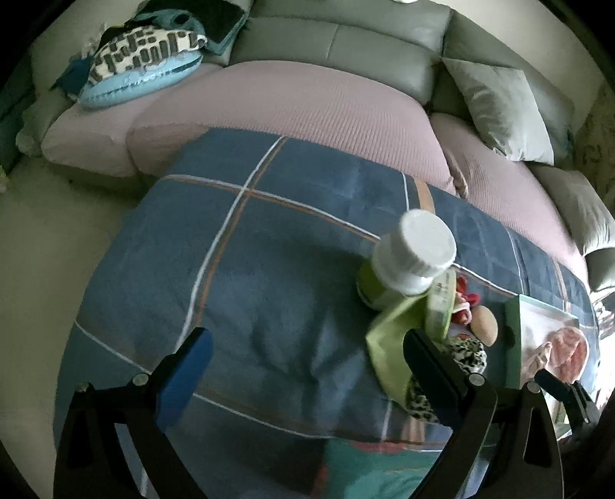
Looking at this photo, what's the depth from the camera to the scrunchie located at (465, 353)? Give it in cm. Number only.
15.9
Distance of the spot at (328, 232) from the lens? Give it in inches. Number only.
9.6
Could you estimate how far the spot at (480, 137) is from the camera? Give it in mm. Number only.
507
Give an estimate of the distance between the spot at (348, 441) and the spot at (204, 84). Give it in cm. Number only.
73.5
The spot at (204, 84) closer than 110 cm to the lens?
yes
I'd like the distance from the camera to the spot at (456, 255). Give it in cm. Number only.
25.6
